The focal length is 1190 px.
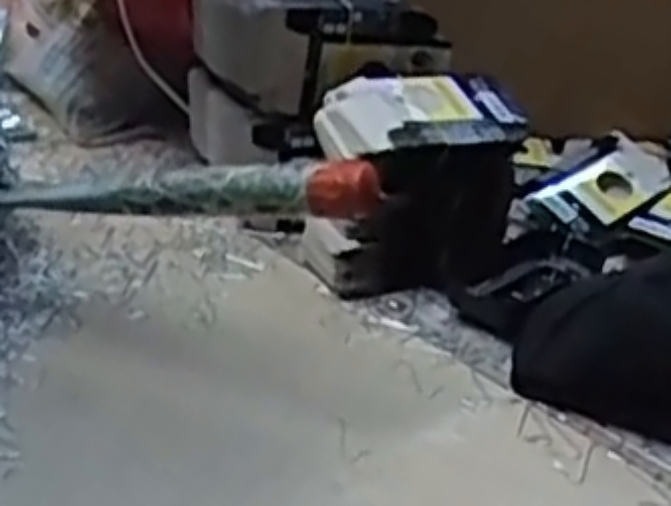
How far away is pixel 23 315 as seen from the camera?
0.66m

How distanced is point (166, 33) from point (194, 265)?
0.632 feet

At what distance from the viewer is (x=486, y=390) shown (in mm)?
636

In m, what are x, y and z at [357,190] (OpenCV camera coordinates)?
(0.011, -0.030, 0.567)

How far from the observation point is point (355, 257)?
704 mm

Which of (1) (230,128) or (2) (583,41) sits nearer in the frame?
(1) (230,128)

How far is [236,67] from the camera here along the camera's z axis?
29.24 inches

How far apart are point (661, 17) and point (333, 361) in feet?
1.29

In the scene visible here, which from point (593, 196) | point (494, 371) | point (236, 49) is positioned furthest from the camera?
point (593, 196)

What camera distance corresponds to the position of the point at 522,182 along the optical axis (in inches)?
33.66

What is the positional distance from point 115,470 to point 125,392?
67 mm

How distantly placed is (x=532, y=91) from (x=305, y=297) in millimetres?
360

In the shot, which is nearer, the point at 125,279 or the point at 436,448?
the point at 436,448

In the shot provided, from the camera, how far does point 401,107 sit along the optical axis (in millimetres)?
710

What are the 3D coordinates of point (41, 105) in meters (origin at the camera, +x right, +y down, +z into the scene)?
(-0.227, -0.114, 0.918)

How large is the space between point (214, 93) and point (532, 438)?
34.0 centimetres

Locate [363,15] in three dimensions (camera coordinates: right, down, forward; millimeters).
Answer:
(18, -148, 735)

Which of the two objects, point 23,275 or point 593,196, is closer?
point 23,275

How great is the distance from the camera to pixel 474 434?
602 millimetres

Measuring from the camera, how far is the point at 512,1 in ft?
2.89

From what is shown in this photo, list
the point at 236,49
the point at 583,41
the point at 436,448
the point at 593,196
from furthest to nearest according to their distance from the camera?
the point at 583,41, the point at 593,196, the point at 236,49, the point at 436,448

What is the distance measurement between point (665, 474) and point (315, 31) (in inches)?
12.92

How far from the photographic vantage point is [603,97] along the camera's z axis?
3.093 ft
